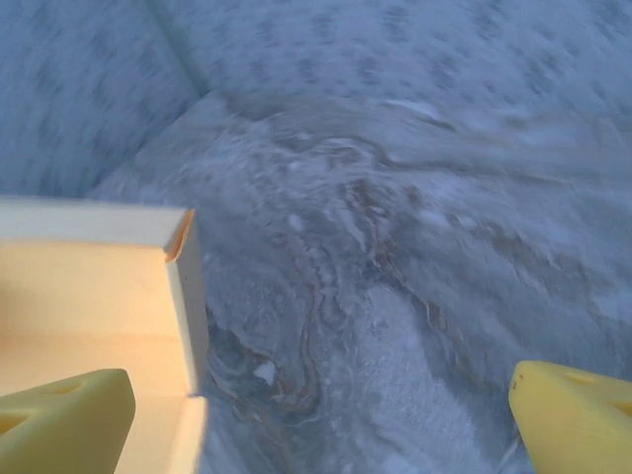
Range to the box at pixel column 108, row 286?

About 19.7 cm

Let me know the depth of the point at column 292, row 364.

About 33.3 cm

Find the distance between the point at column 445, row 324 and the camera.

About 31.3 cm

i need the depth for the point at column 521, row 205

About 36.7 cm

Report the depth value at the point at column 335, row 170.

About 49.5 cm

From where this photo was taken, how far away is the point at column 513, row 61?

About 44.4 cm

Tell me the distance between the camera and the point at column 185, row 395.

About 21.7 cm

